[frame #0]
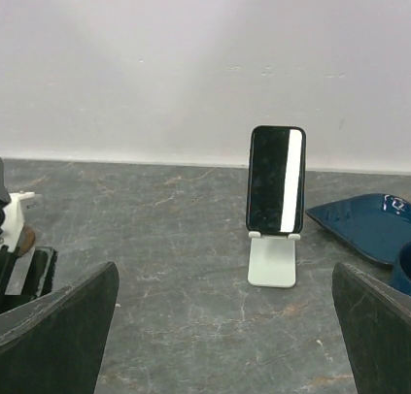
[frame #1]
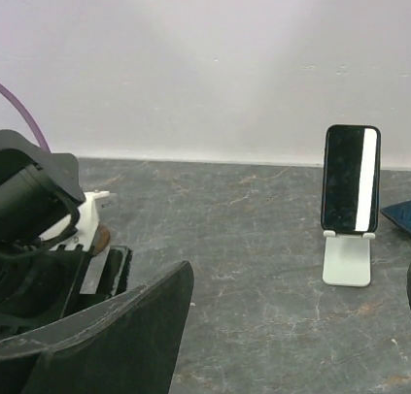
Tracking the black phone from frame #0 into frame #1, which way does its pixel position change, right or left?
right

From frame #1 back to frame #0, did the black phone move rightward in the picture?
no

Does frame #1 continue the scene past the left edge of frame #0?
yes

